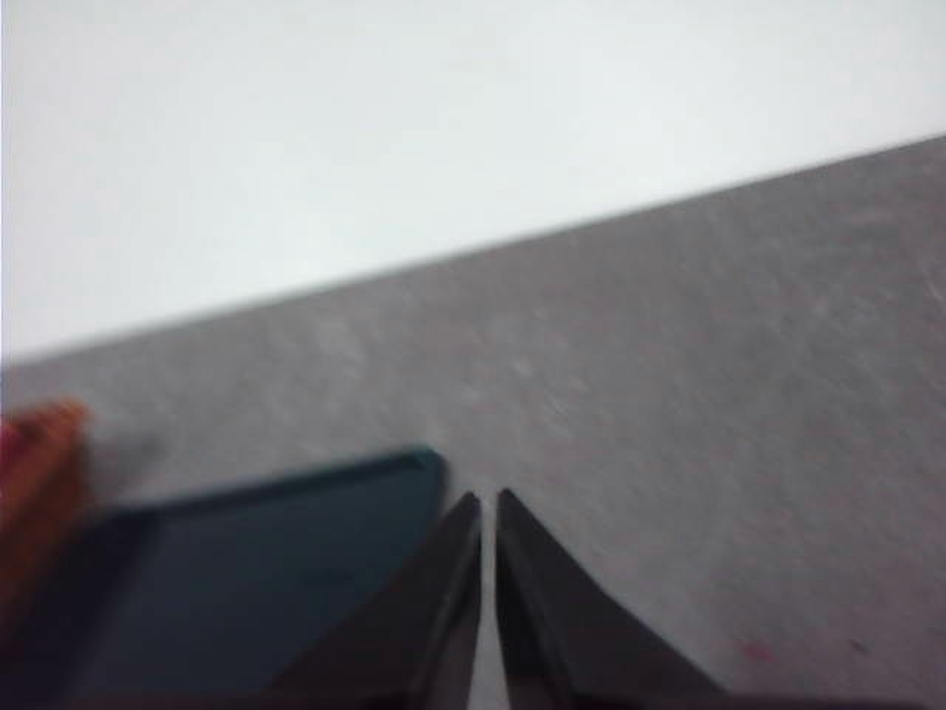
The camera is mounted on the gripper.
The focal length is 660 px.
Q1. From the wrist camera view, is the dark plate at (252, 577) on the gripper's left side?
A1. Yep

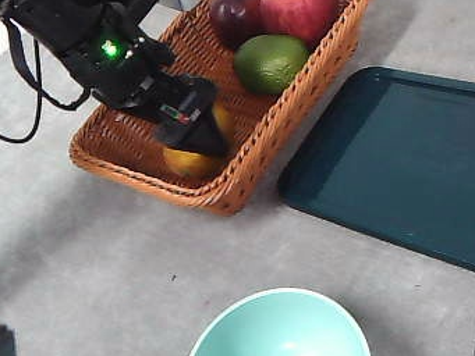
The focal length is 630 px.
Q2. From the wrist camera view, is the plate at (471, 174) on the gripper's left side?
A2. Nope

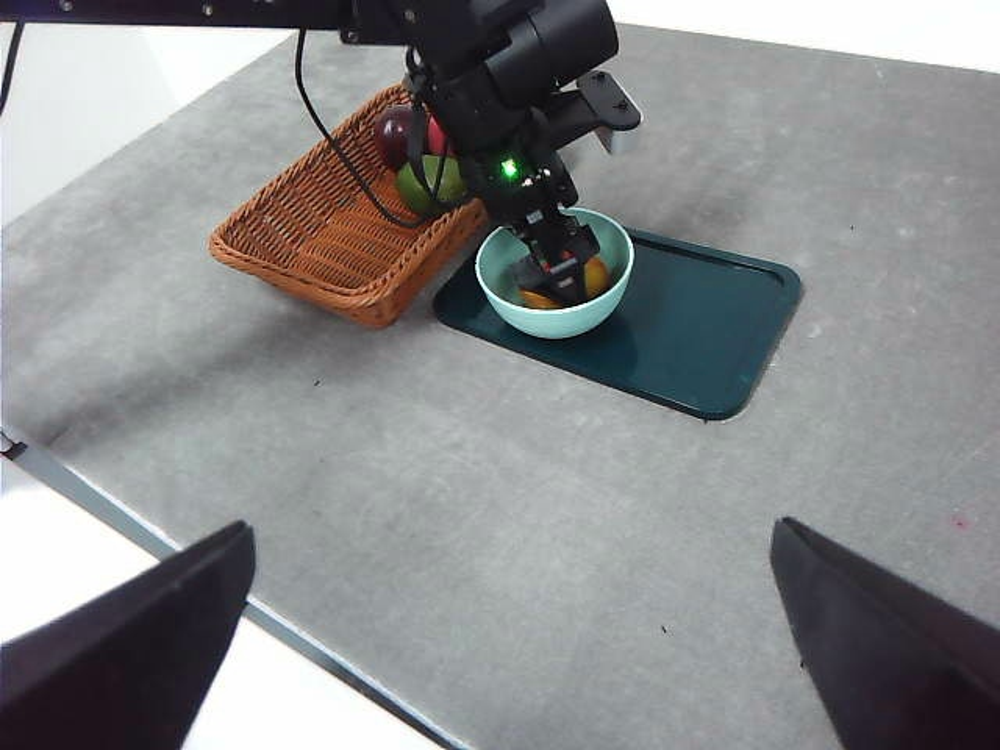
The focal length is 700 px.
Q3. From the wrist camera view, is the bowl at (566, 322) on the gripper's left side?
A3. Nope

